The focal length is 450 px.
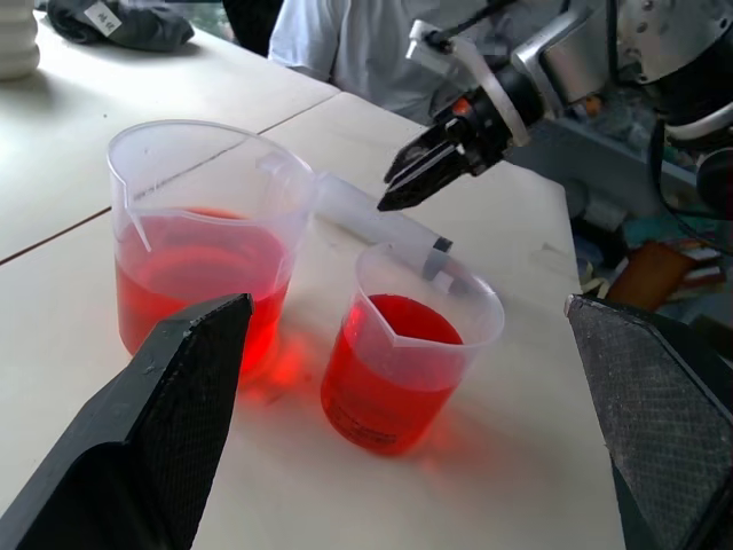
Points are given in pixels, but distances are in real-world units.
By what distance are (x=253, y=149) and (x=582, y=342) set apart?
20.0 centimetres

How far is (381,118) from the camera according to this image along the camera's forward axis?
68.1 cm

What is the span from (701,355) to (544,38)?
0.290 m

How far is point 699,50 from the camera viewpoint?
0.267 m

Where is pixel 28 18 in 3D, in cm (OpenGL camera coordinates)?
(-30.2, 23.4, -39.7)

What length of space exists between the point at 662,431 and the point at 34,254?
31.2 centimetres

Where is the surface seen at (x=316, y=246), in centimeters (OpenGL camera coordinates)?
(-3.9, 2.6, -35.6)

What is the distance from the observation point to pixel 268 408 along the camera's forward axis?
235mm

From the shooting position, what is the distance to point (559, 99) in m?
0.299

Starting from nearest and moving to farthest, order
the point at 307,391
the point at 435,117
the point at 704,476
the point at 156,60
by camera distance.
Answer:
the point at 704,476, the point at 307,391, the point at 435,117, the point at 156,60

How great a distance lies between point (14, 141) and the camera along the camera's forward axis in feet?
1.115

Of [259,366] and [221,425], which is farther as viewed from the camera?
[259,366]

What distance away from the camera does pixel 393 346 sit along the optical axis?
192 millimetres

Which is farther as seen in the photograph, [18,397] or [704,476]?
[18,397]

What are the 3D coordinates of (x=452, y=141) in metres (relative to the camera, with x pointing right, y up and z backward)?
(0.059, 0.096, -0.311)

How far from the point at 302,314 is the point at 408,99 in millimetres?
827

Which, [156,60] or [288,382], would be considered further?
[156,60]

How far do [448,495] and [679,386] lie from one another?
0.191m

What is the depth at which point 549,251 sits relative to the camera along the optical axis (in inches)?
19.76

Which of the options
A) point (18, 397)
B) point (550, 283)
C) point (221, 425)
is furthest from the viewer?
point (550, 283)

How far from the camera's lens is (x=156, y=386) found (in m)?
0.062

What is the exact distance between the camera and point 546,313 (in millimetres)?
395

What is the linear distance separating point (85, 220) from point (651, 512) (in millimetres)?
337
